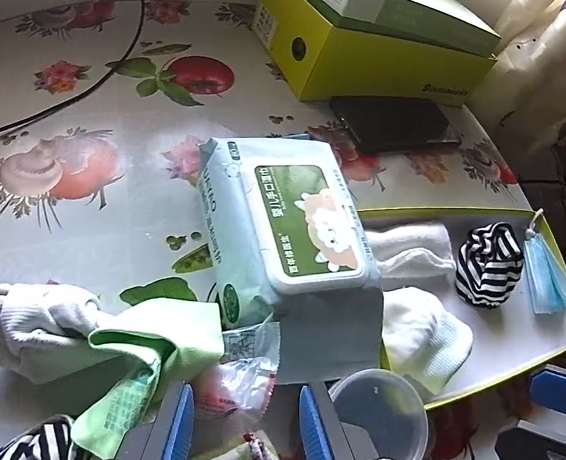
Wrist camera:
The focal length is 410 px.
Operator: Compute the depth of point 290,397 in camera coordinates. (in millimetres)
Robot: Its depth is about 252 millimetres.
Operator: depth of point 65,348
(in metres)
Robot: Looks like 0.189 metres.
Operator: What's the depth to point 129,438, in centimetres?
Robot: About 8.4 centimetres.
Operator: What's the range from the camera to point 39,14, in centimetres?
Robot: Somewhere near 37.5 centimetres.
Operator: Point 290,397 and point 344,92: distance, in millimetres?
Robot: Close to 318 millimetres.
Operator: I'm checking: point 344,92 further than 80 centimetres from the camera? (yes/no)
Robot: no
